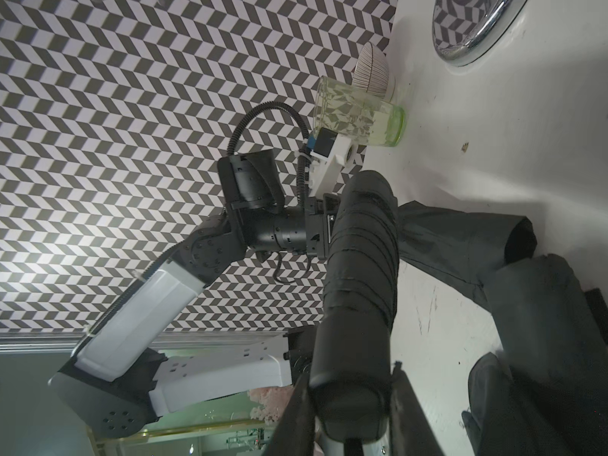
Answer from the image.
[INFO] viewer distance to the spot at (54, 188) (millimeters): 553
[INFO] farther from viewpoint the spot at (587, 152) vs the spot at (191, 204): spot at (191, 204)
[INFO] camera-to-spot at (390, 205) distance (millimeters): 133
[INFO] the spot at (587, 152) / the spot at (191, 204) distance (millimeters): 619
